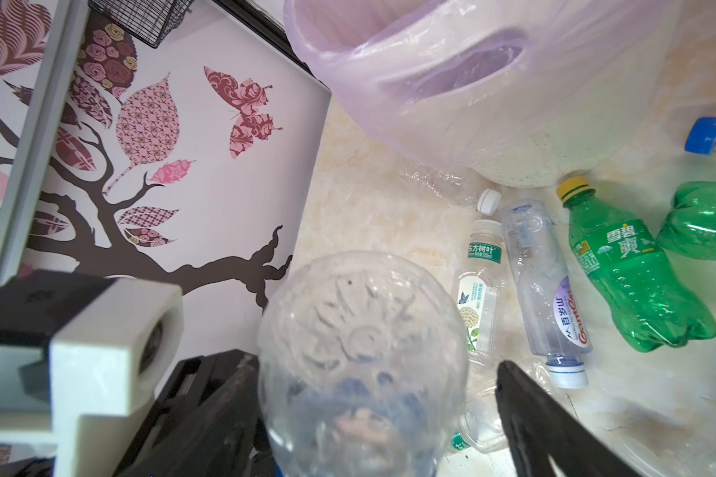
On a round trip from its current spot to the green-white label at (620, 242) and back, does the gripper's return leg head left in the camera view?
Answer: yes
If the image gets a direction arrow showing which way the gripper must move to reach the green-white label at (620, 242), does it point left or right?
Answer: right
